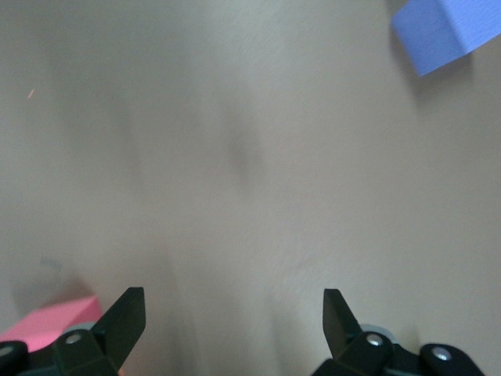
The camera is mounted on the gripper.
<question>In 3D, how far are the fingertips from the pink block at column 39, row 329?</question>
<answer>17.8 cm</answer>
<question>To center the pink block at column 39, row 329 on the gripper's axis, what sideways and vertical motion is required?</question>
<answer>15.7 cm left, then 5.2 cm down</answer>
